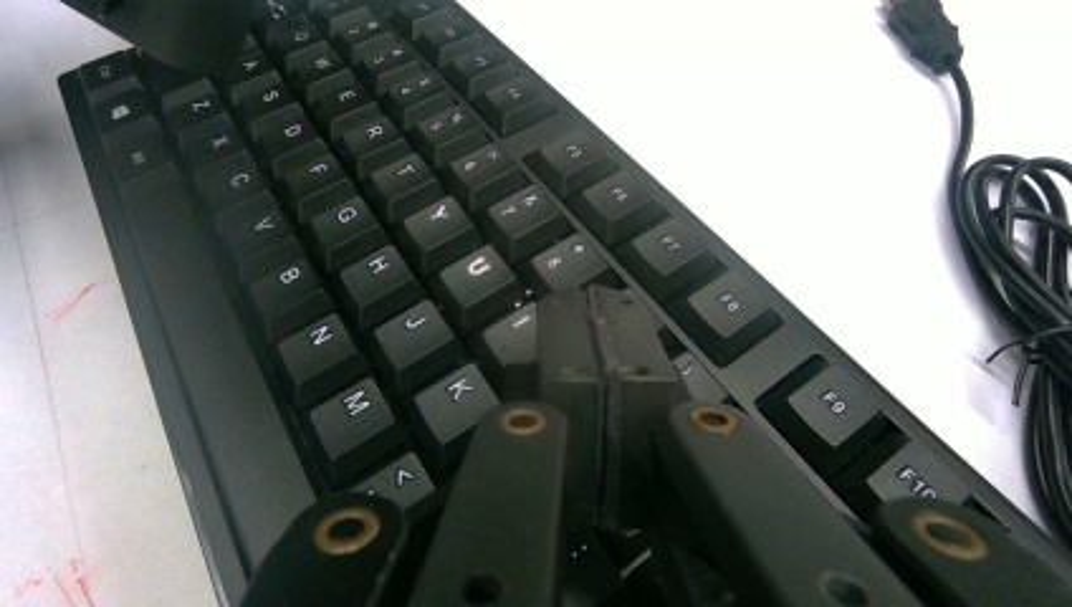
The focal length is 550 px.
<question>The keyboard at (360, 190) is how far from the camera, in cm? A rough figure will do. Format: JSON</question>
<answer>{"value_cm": 15}</answer>
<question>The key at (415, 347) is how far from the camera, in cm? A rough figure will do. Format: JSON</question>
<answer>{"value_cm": 12}</answer>
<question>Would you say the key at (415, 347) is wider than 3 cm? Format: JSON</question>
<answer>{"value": false}</answer>
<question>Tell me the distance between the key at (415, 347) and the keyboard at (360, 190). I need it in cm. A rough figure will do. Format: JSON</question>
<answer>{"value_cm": 5}</answer>
